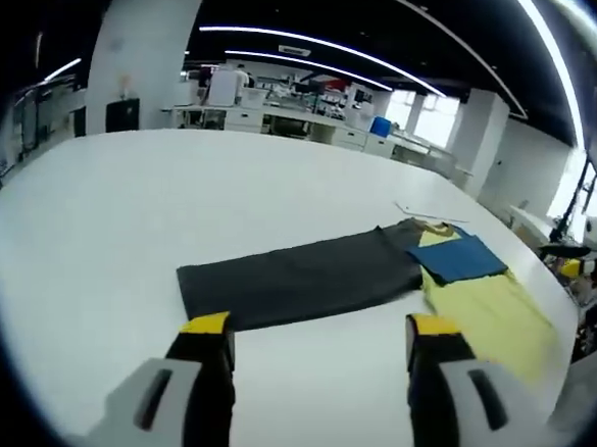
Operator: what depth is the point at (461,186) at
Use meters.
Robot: I'd say 3.22 meters.
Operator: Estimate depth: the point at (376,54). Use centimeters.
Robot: I'd estimate 389 centimeters.
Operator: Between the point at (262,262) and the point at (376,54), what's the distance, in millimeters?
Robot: It's about 5915 millimeters.
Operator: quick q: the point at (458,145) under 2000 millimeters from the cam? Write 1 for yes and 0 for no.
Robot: 0
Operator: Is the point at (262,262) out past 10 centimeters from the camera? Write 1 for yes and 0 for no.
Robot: 1
